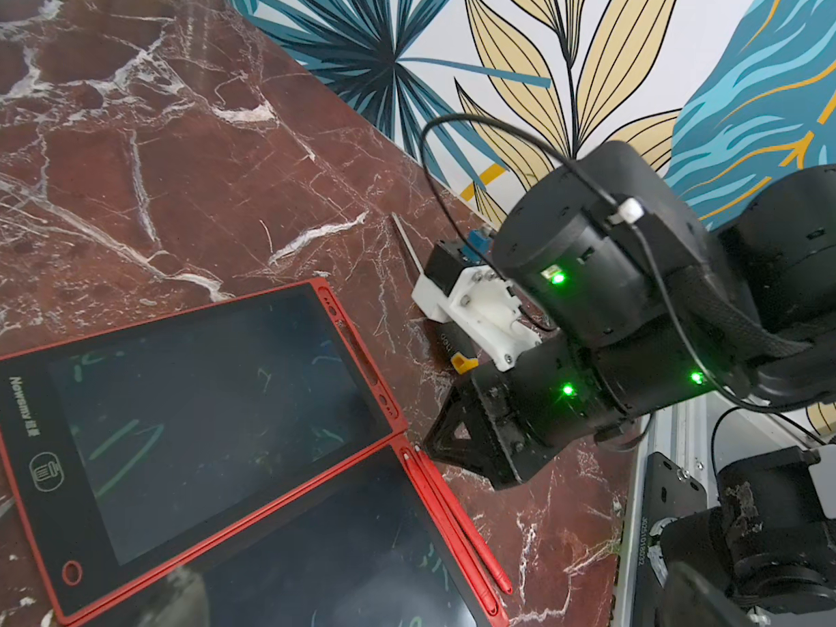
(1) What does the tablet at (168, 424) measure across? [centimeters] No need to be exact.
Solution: approx. 14 centimeters
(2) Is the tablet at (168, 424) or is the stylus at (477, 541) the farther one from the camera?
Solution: the stylus
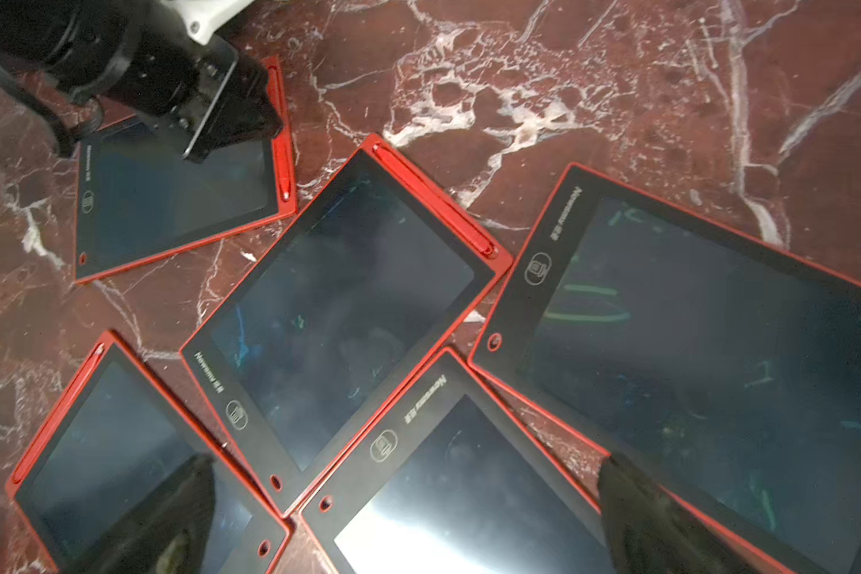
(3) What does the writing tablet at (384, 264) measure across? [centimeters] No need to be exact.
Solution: approx. 14 centimeters
